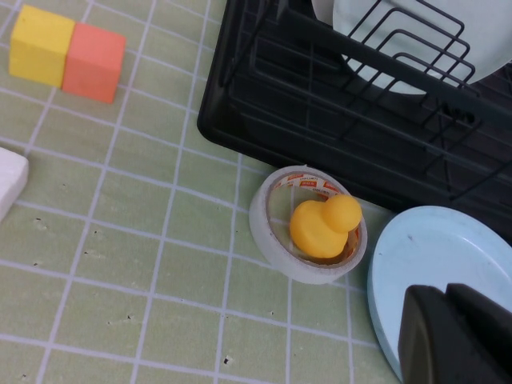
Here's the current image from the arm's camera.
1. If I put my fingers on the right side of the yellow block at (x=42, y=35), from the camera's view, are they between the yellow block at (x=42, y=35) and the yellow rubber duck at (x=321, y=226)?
Yes.
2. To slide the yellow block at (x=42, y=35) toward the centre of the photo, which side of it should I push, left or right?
Left.
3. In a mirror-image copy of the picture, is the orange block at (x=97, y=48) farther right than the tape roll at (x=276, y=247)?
Yes.
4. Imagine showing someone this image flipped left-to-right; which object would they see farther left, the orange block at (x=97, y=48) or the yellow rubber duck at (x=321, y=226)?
The yellow rubber duck.
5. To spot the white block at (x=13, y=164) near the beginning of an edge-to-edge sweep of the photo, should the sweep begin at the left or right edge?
Left.
